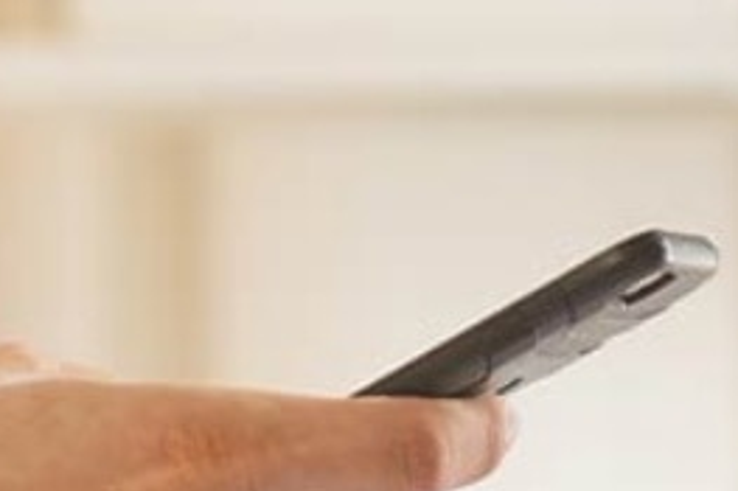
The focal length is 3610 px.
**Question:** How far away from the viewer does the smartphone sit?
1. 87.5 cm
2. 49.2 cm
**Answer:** 1

